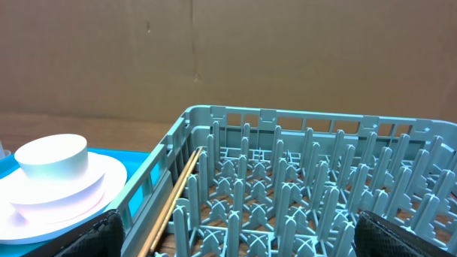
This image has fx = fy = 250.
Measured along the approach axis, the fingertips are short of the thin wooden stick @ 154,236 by 13.1 cm.
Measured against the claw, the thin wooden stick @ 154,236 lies left.
